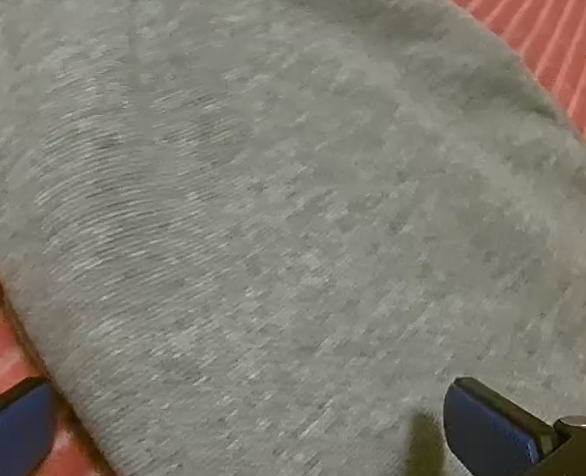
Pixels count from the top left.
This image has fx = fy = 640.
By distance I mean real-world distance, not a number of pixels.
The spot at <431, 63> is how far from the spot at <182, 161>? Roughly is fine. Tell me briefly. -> About 4 inches.
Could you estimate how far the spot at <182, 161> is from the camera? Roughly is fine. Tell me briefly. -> Maybe 6 inches.
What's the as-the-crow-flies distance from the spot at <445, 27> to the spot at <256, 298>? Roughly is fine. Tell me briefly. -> Around 5 inches.
